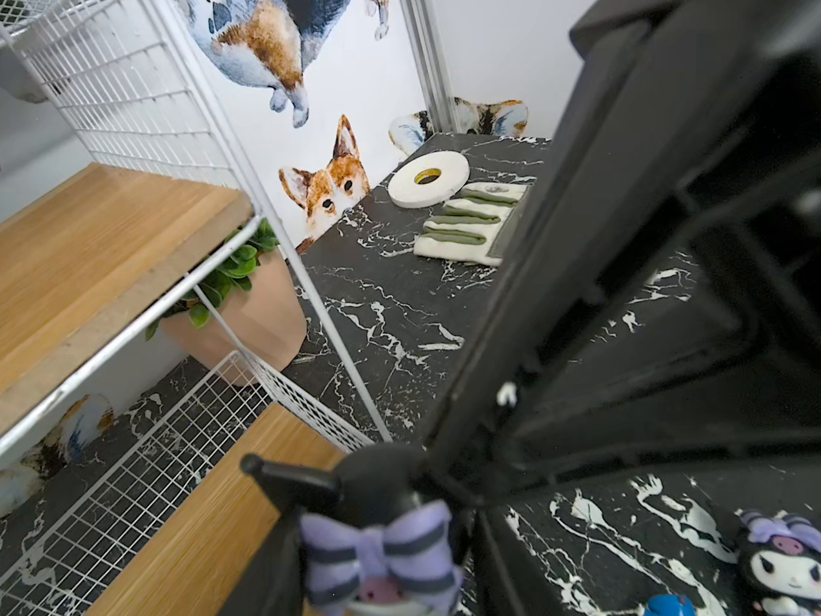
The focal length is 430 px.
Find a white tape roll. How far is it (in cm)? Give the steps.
Pixel: (430, 177)
Edge pixels: (389, 196), (468, 164)
Size in the image = sqrt((468 - 389)**2 + (196 - 164)**2) = 85 px
True size ~ 12.0 cm
Depth = focal length * true size / size in the image = 430 * 12.0 / 85 = 60.7 cm
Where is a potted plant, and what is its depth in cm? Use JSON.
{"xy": [249, 287], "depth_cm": 36.8}
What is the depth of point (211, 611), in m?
0.295
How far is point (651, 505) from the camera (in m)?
0.270
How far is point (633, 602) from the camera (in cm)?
24.1
